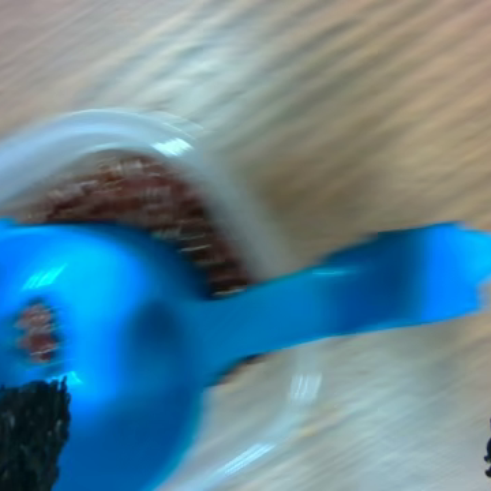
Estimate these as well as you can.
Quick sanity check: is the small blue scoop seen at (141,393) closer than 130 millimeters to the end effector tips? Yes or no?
yes
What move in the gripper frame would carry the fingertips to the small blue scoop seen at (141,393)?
left: 51 millimeters; down: 40 millimeters; forward: 46 millimeters
